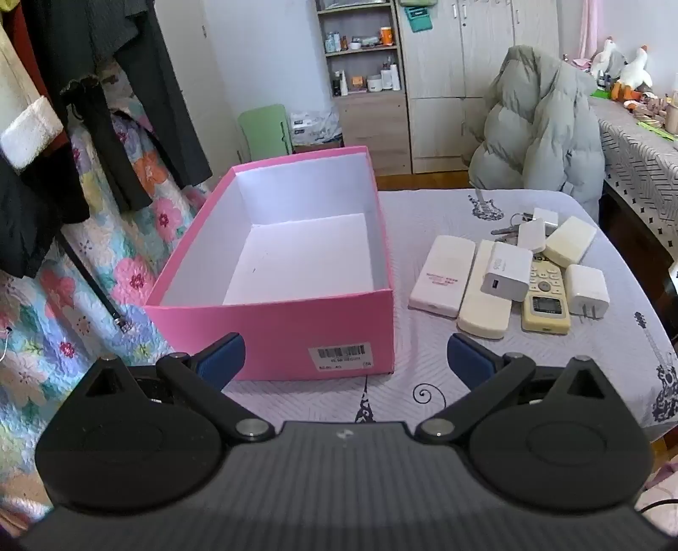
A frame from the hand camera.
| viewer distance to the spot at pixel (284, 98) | 215.6 cm. |
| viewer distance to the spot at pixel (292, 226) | 48.2 cm. |
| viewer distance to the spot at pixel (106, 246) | 67.4 cm. |
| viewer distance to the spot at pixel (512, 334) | 27.7 cm. |
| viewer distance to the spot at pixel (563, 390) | 6.4 cm. |
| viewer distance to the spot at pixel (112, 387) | 7.2 cm. |
